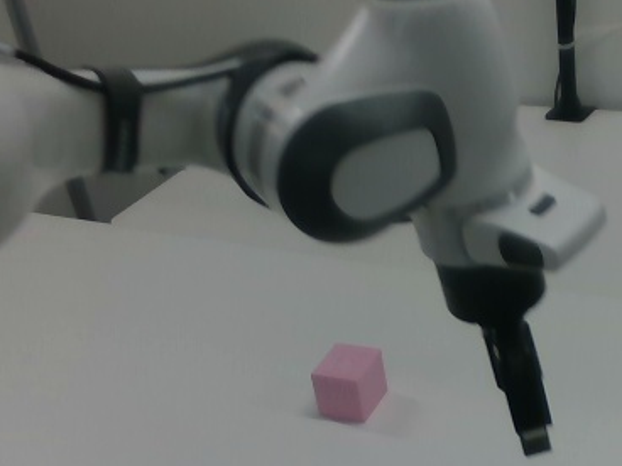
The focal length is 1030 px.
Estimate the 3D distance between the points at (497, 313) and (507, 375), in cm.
4.4
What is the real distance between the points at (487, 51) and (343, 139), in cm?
10.7
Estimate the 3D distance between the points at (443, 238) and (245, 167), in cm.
13.6
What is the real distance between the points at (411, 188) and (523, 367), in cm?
16.3
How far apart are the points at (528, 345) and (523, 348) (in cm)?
2.0
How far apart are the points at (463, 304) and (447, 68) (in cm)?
17.7
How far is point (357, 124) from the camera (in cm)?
57.8
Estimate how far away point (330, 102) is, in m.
0.582
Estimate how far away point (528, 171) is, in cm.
66.8
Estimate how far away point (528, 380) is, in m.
0.704
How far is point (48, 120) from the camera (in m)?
0.562
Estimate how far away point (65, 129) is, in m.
0.594
